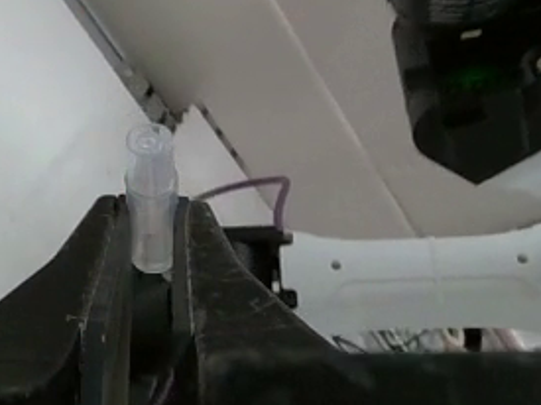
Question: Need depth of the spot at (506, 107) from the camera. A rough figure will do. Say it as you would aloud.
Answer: Thirty-two centimetres.

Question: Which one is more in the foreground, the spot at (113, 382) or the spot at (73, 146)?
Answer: The spot at (113, 382).

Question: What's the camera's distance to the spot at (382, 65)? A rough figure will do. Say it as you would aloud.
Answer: Seventy-six centimetres.

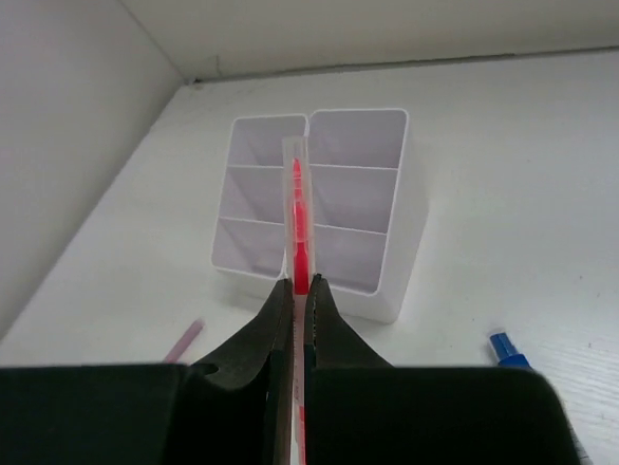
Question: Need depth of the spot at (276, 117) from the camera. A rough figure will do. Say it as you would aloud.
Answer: Forty-one centimetres.

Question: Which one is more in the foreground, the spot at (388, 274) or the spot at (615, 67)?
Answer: The spot at (388, 274).

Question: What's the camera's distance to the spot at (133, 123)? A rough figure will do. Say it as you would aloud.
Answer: Eighty centimetres.

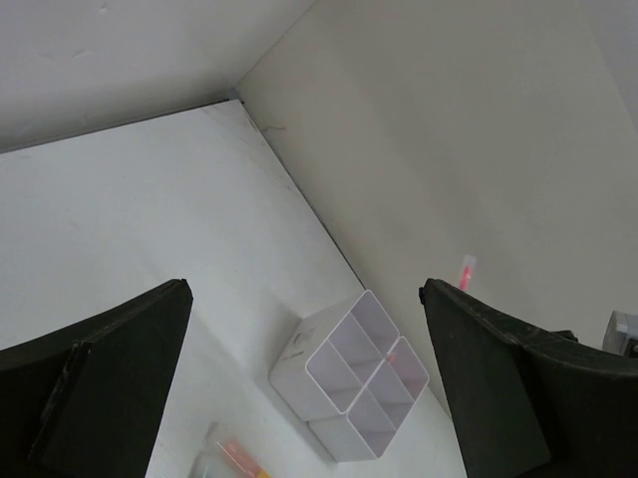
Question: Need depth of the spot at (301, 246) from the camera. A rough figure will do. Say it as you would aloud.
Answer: Seventy-four centimetres.

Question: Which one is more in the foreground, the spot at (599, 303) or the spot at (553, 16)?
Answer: The spot at (553, 16).

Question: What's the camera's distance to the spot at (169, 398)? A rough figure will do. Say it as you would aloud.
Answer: Forty-two centimetres.

